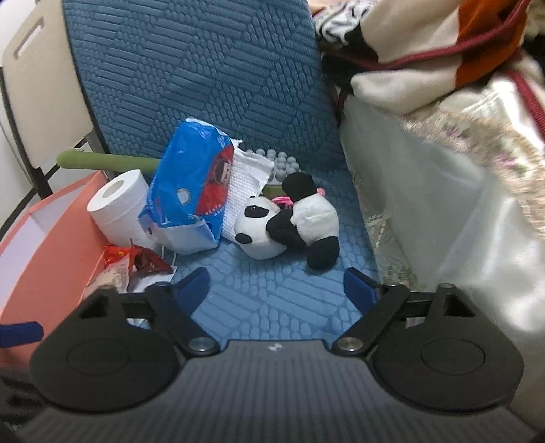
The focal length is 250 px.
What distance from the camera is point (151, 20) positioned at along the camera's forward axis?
24.0 centimetres

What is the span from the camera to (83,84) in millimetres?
271

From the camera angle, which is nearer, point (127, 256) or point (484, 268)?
point (484, 268)

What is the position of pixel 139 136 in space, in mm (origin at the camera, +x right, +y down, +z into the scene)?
(-217, -110, 332)

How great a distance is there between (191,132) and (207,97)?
0.089 metres

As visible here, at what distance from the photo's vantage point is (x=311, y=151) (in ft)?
1.200

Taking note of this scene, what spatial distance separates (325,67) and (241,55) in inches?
4.46

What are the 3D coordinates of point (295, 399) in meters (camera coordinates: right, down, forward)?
(0.003, 0.037, 0.037)

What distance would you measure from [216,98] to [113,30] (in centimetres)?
21.1

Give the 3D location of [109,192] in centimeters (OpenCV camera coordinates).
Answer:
(-24.4, -2.0, 29.7)

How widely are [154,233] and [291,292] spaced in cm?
17.7

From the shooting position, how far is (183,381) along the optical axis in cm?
4.0

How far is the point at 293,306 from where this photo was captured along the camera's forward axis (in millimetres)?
215

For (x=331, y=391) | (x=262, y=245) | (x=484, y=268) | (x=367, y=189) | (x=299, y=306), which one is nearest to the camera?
(x=331, y=391)

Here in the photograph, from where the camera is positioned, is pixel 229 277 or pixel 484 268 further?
pixel 229 277

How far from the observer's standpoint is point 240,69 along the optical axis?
0.295 m

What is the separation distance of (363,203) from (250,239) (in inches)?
5.22

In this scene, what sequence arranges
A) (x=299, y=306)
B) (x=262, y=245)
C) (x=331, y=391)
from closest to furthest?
(x=331, y=391) < (x=299, y=306) < (x=262, y=245)

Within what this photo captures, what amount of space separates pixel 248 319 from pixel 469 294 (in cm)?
18.7

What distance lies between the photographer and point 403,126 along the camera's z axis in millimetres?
172

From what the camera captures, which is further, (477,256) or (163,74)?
(163,74)

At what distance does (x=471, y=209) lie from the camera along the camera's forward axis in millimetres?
100

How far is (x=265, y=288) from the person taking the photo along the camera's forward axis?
23.9 cm
